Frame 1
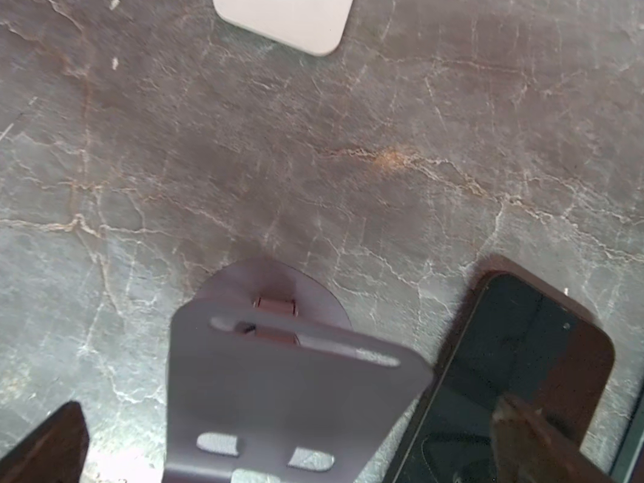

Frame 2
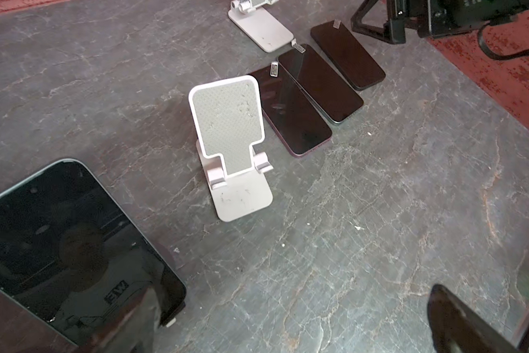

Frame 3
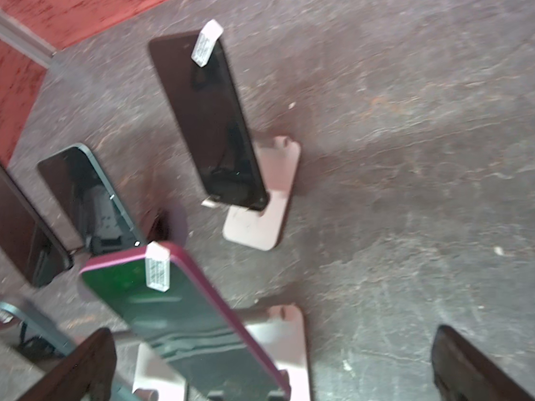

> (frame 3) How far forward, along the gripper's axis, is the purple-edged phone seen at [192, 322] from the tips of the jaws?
approx. 6.2 centimetres
